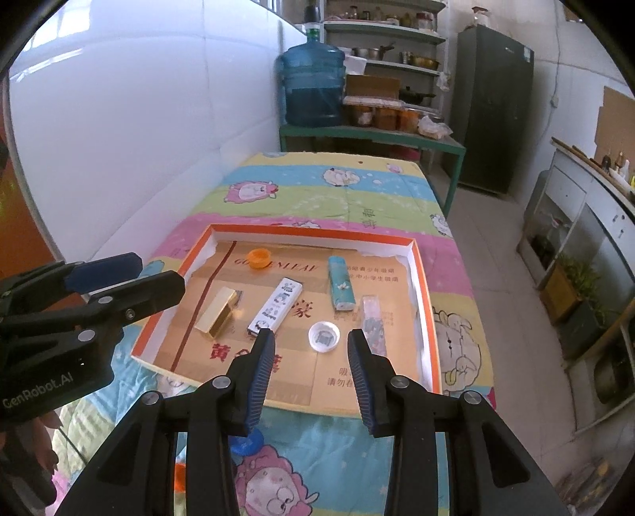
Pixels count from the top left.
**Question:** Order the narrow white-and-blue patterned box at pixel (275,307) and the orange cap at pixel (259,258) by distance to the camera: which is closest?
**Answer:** the narrow white-and-blue patterned box

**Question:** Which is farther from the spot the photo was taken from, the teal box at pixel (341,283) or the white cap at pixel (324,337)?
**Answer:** the teal box

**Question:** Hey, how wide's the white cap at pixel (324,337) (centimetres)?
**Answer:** 3.2 cm

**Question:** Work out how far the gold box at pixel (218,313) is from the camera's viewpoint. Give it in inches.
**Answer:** 9.7 in

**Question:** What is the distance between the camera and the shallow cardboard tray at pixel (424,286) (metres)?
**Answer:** 0.255 m

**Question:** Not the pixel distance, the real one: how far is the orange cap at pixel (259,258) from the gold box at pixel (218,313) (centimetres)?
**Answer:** 10.4 cm

